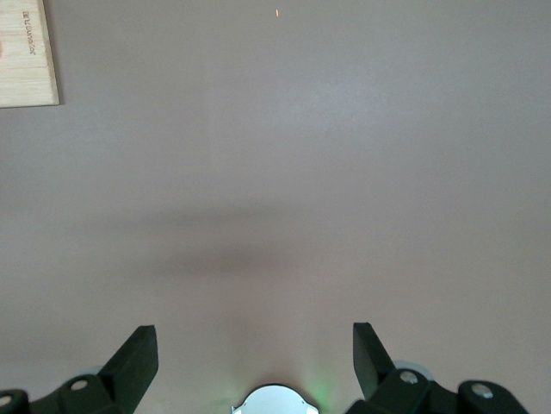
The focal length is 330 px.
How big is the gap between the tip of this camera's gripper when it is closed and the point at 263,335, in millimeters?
572

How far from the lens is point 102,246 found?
0.673 meters

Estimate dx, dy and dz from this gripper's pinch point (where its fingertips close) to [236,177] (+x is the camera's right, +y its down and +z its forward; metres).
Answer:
(-0.068, -0.119, 0.475)

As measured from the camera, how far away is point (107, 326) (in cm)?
70.4

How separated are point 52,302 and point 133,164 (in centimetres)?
35.0

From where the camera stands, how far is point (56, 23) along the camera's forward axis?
59.9 cm

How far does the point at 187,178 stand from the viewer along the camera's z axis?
0.642 metres

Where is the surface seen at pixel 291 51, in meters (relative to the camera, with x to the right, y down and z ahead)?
(0.025, -0.281, 0.595)

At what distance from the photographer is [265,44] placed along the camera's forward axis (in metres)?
0.594

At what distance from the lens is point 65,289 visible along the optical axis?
692 millimetres

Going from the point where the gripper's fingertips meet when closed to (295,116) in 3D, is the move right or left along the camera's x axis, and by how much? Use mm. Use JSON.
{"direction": "right", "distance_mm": 44}

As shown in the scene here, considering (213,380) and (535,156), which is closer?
(535,156)

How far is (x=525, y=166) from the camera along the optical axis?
617 mm

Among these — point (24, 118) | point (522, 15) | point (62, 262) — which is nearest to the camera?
point (522, 15)

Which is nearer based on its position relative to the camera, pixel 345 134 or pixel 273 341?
pixel 345 134

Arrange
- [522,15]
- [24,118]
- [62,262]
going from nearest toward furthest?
[522,15]
[24,118]
[62,262]

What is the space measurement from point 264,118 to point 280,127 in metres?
0.033

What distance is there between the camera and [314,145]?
62.4cm

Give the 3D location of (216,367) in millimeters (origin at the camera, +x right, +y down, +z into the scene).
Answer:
(-132, 343, 714)

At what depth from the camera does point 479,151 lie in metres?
0.615

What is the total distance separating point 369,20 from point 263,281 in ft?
1.719

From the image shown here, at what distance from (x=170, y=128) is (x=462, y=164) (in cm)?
55.2

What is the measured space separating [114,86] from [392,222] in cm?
58.5

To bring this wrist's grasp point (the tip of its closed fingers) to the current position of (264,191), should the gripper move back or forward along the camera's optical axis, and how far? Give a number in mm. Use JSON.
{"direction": "forward", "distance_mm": 478}

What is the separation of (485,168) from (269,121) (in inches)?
16.32

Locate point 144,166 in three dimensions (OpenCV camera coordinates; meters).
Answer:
(-0.257, -0.080, 0.641)
